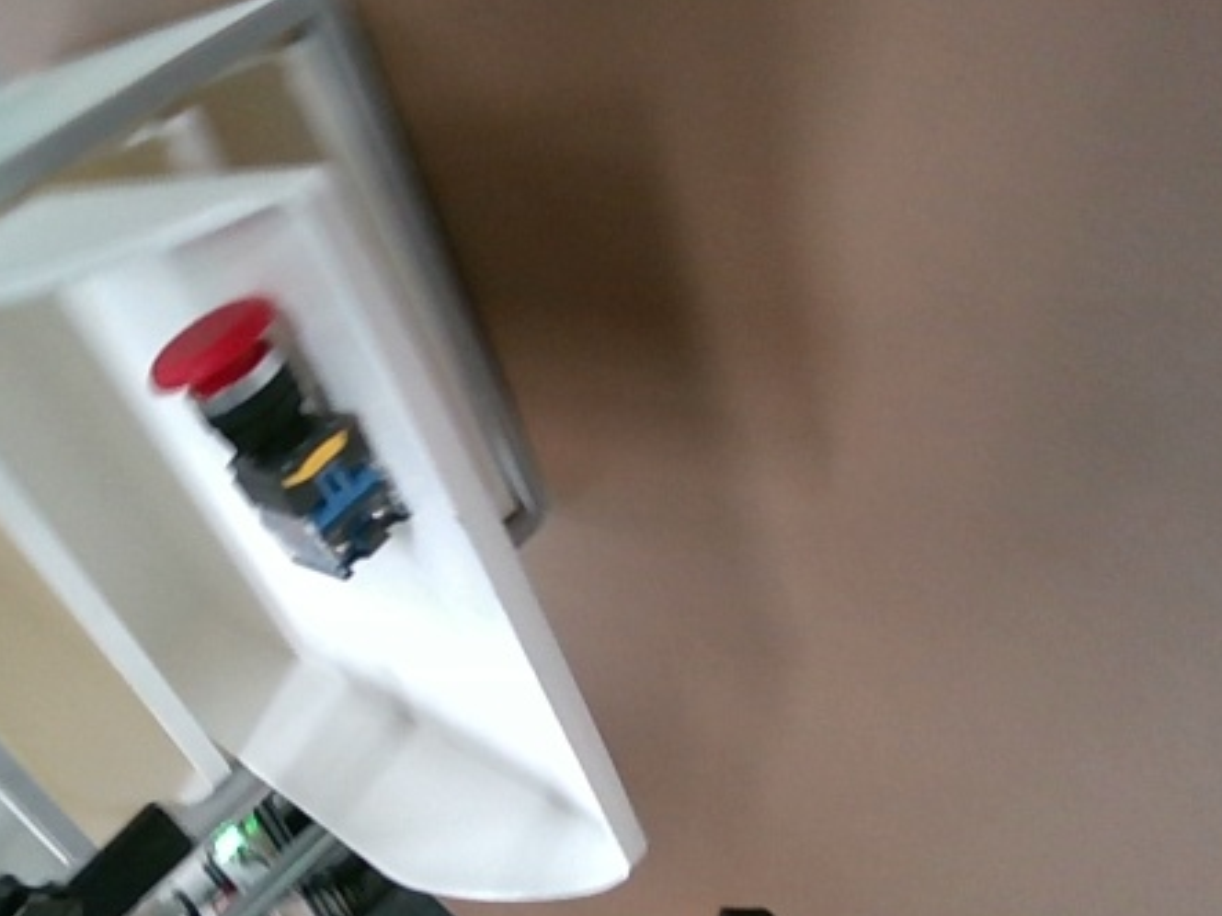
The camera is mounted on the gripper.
### Compute the depth of the red-capped button in camera coordinates. (Unit: inches) Use a full sentence.
The red-capped button appears at a camera distance of 11 inches.

